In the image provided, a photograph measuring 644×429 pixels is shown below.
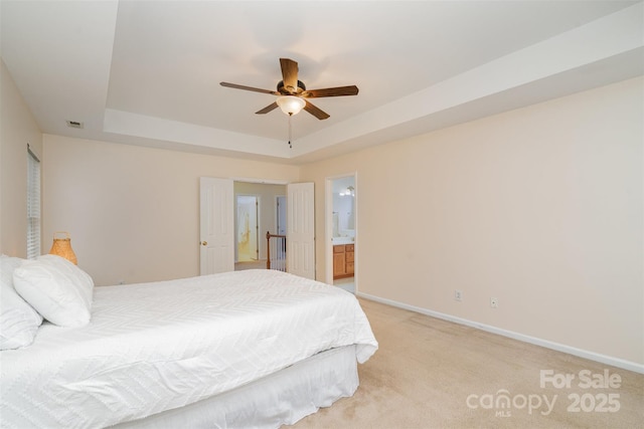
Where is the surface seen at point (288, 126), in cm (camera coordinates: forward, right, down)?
(450, -51, -135)

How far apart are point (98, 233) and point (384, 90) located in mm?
4224

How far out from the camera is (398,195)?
4.27m

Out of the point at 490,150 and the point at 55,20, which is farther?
the point at 490,150

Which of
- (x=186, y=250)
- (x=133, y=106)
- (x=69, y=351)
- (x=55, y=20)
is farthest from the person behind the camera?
(x=186, y=250)

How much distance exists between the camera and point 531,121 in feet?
9.72

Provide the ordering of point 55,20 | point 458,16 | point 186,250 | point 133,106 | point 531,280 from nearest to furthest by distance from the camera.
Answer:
point 55,20 → point 458,16 → point 531,280 → point 133,106 → point 186,250

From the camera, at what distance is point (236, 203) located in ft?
29.6

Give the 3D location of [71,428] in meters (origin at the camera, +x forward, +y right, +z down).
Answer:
(1.25, -1.06, 0.91)

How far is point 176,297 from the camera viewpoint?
213cm

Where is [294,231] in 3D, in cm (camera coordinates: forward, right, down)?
(593, -56, 34)

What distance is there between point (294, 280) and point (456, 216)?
2.19m

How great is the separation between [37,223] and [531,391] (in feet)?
17.1

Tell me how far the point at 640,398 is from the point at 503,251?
1463 mm

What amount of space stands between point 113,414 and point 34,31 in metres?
2.21

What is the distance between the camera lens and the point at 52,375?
1.23 metres

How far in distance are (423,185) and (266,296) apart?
2735 millimetres

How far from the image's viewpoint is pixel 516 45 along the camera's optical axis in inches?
96.1

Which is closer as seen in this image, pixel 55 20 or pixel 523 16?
pixel 55 20

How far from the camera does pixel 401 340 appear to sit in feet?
10.1

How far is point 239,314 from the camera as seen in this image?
1.75 meters

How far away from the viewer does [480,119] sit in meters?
3.35

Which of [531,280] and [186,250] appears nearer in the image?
[531,280]
